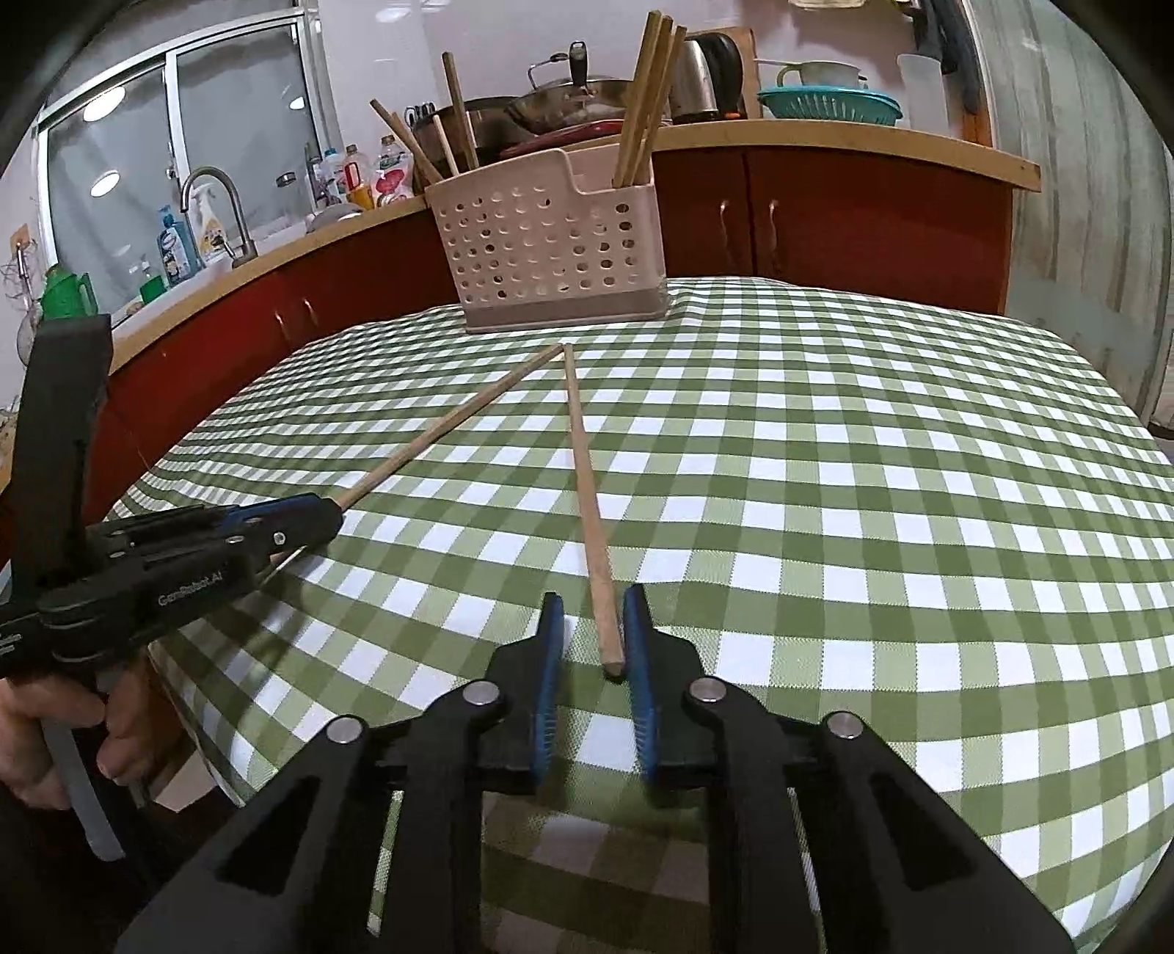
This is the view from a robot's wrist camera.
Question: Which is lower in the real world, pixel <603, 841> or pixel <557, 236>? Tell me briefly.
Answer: The one that's lower is pixel <603, 841>.

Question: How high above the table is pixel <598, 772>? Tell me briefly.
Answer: Relative to the table, the height of pixel <598, 772> is 0.0 cm.

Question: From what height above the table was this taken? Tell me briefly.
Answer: The lens's height over the table is 11.0 cm.

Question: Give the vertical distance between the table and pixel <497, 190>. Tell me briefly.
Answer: Measured up from the table, pixel <497, 190> is at 12.2 cm.

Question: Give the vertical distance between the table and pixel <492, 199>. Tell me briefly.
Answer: Relative to the table, the height of pixel <492, 199> is 11.6 cm.

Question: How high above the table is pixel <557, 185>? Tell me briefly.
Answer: Relative to the table, the height of pixel <557, 185> is 11.5 cm.

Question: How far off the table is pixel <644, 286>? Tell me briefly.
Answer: Pixel <644, 286> is 2.6 cm above the table.

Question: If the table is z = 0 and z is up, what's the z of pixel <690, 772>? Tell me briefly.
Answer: Relative to the table, the height of pixel <690, 772> is 3.1 cm.

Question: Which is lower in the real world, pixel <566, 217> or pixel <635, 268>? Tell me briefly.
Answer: Of pixel <566, 217> and pixel <635, 268>, pixel <635, 268> is lower.

